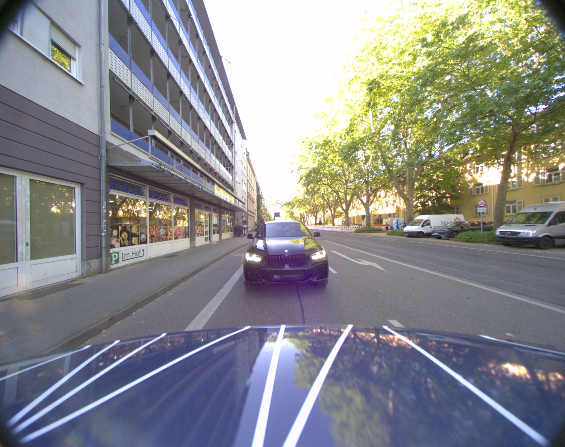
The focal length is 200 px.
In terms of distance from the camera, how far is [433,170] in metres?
30.3

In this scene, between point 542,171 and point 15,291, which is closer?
point 15,291

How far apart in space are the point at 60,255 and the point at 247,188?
3266 centimetres

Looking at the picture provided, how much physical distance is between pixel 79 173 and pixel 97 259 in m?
2.32

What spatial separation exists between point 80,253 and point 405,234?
967 inches

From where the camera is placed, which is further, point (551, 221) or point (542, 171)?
point (542, 171)

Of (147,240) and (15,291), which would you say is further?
(147,240)

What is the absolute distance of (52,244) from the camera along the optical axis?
4.61 metres

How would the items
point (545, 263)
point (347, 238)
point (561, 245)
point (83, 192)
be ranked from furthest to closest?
point (347, 238) → point (561, 245) → point (545, 263) → point (83, 192)

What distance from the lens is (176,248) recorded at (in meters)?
10.2

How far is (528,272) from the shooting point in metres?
6.07

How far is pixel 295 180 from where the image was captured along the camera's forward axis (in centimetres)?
7649

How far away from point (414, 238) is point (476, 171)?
17.0 metres

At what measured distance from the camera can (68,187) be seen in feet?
15.9

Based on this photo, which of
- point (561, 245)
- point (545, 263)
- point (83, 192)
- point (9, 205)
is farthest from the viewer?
point (561, 245)

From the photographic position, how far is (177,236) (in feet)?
33.9

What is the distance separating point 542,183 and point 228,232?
33496 millimetres

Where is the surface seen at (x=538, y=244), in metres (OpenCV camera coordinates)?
(13.94, 1.04, 10.84)

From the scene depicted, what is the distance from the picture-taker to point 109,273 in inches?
238

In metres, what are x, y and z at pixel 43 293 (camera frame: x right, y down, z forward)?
(-5.23, 1.48, 4.32)

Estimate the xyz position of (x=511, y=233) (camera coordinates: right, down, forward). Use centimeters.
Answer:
(1332, 44, 1161)

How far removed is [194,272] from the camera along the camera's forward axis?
6.72 m

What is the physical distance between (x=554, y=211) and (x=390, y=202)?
38.0 meters
